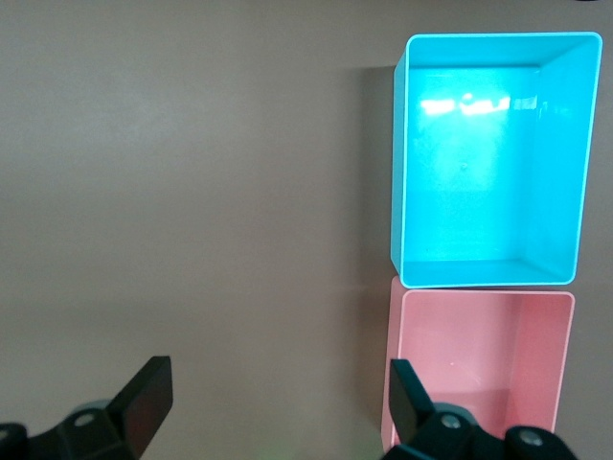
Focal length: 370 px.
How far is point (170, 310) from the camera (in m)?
0.602
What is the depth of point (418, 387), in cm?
12.3
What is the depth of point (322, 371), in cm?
62.4
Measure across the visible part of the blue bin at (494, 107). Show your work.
Actual size ≈ 32.0 cm
Edge pixels: (493, 284), (498, 33)
Size in pixels = √((498 - 493)² + (284 - 33)²) = 251 px
